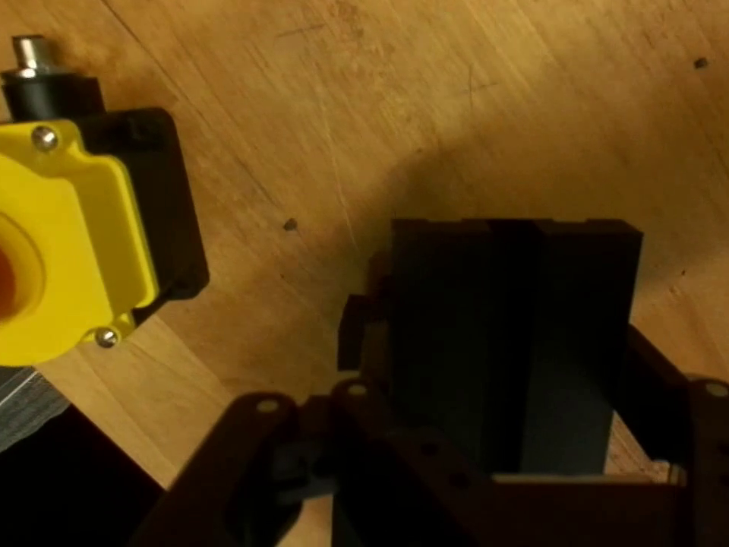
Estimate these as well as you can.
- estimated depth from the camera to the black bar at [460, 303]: 14.1 centimetres.
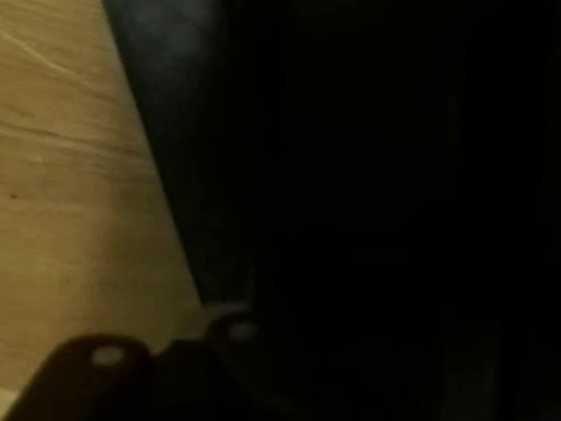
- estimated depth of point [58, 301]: 22.4 centimetres.
